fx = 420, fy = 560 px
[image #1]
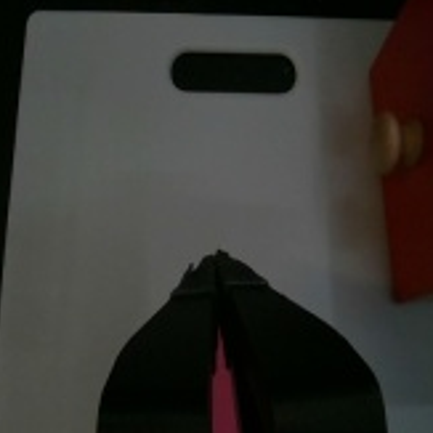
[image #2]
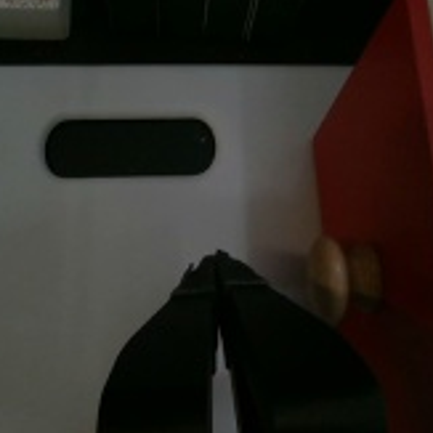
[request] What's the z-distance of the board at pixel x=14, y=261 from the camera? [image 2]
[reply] Around 0.197 meters
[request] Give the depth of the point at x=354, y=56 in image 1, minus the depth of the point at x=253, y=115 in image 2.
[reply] 0.070 meters
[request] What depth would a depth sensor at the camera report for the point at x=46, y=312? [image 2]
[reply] Around 0.195 meters
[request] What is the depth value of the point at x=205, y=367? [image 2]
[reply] Around 0.081 meters
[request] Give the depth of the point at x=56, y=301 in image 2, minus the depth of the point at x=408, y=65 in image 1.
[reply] -0.042 meters
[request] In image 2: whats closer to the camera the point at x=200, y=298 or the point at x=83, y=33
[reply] The point at x=200, y=298
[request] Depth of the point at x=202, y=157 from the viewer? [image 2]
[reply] Around 0.218 meters
